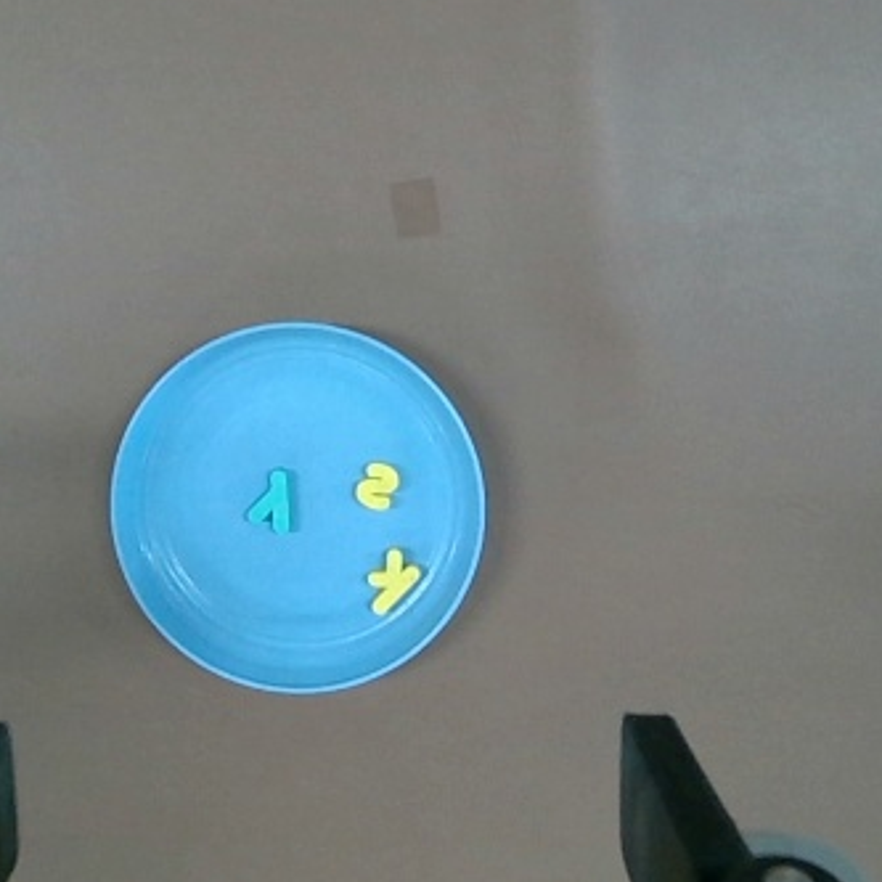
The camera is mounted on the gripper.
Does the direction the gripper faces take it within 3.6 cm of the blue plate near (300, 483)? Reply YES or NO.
NO
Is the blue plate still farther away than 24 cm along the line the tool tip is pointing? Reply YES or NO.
YES
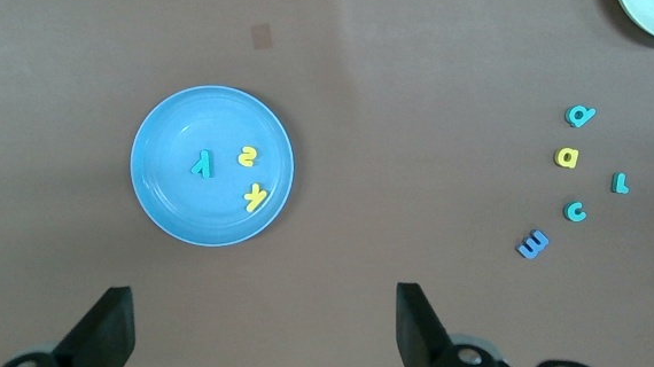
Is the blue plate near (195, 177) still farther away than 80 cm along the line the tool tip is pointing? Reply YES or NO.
NO
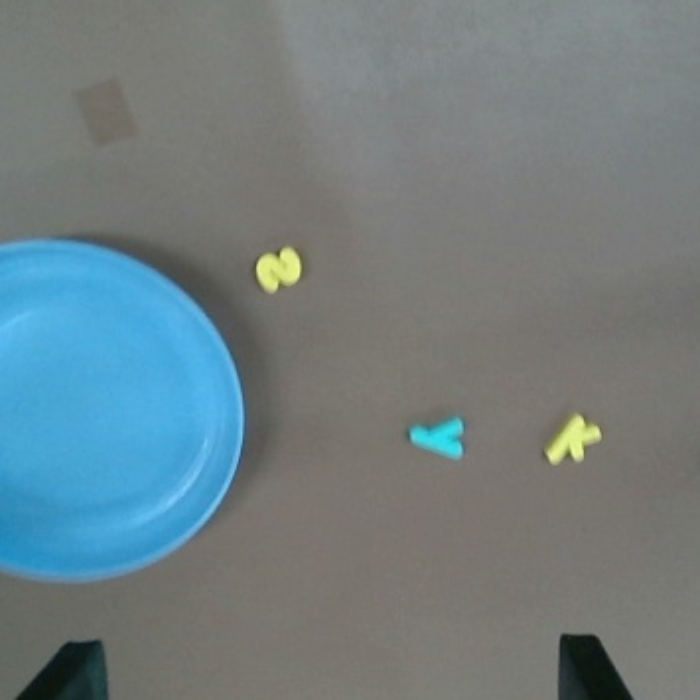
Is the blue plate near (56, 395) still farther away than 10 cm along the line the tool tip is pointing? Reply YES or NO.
YES
